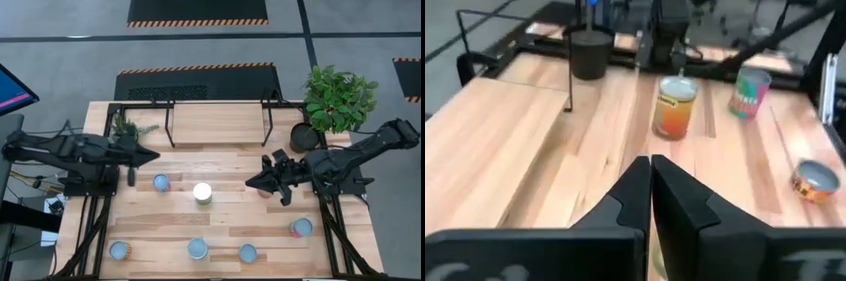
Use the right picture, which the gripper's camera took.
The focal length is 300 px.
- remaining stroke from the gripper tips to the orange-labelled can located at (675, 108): 16 inches
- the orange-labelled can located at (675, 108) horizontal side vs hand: right
